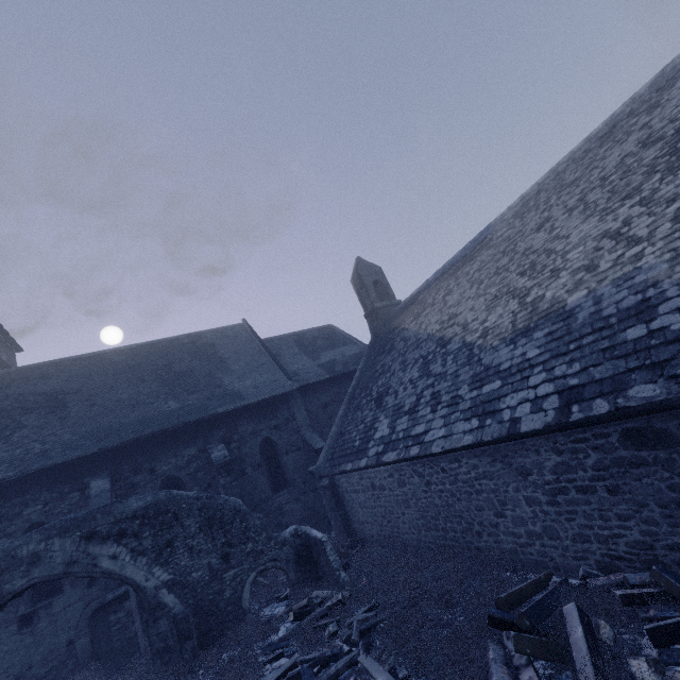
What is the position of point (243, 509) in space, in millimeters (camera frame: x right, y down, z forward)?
(-3027, 5335, 10703)

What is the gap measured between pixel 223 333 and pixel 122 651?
49.5 ft

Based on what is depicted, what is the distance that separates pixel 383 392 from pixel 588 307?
26.8ft

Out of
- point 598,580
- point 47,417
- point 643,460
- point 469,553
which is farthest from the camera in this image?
point 47,417

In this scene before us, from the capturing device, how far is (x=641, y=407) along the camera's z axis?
466 cm

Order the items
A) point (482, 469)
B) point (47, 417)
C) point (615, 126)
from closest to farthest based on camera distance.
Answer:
1. point (482, 469)
2. point (615, 126)
3. point (47, 417)

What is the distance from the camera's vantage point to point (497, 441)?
22.2 ft

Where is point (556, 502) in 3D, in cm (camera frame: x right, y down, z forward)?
(393, 295, 619)

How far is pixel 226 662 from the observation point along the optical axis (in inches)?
316

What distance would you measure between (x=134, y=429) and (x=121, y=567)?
6.42m

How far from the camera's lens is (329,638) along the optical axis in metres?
7.38

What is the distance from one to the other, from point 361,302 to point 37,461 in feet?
52.0

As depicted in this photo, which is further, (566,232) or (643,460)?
(566,232)

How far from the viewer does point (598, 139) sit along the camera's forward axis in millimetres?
9508

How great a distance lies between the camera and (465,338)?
32.5ft

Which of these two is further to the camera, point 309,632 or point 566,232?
point 566,232

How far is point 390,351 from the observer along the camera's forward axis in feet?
50.5

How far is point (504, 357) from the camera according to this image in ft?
25.8

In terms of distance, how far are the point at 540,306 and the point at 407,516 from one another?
7.11 metres

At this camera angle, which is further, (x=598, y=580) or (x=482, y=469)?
(x=482, y=469)

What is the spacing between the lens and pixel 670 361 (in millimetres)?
4621

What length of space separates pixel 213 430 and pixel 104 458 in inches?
164

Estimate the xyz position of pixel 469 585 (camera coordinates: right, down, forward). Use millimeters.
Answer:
(2680, 5106, 7059)
